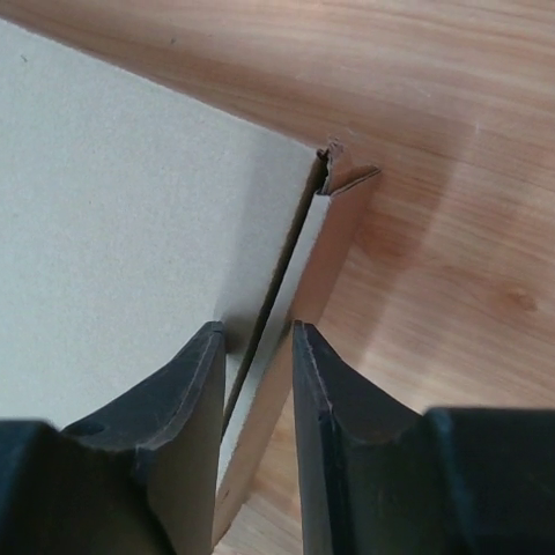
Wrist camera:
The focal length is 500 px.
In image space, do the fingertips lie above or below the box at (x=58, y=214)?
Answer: Below.
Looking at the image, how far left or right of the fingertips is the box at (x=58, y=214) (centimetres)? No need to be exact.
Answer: 6 centimetres left.
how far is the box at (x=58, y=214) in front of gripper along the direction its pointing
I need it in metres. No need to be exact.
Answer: ~0.04 metres.
